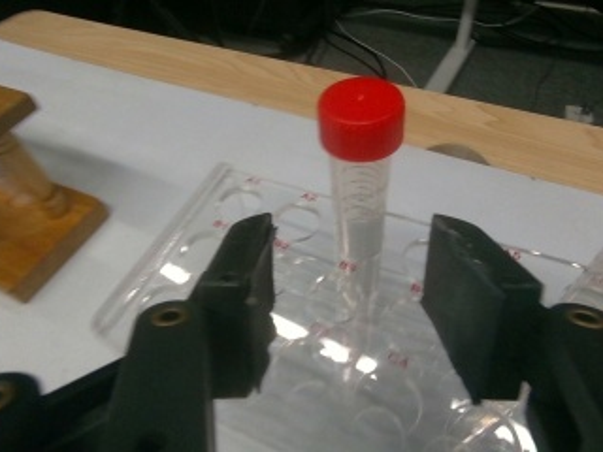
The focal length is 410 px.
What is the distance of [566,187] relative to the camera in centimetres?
24.0

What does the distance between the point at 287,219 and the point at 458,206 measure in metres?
0.132

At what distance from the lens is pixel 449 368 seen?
111mm

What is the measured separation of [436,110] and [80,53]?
368mm

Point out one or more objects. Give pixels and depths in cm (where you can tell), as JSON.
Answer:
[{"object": "clear rack", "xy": [195, 274]}, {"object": "red-capped tube", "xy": [360, 202], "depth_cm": 11.2}]

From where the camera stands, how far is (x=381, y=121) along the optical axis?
9.1 centimetres

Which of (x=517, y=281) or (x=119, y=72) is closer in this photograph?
(x=517, y=281)

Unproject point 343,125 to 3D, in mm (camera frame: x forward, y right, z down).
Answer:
(91, 10, -23)

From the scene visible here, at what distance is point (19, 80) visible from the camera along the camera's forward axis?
0.370 m

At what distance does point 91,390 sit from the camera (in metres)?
0.065

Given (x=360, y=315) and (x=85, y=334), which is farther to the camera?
(x=85, y=334)

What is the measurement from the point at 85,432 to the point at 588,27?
199.5 centimetres

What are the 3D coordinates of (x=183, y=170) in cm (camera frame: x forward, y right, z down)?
(27.6, -7.9, -3.7)

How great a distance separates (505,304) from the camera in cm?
6.7

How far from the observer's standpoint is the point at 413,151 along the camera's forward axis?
0.888 feet

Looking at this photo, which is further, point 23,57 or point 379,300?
point 23,57

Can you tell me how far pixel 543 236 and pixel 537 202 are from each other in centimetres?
2.5

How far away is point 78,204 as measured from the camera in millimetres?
240
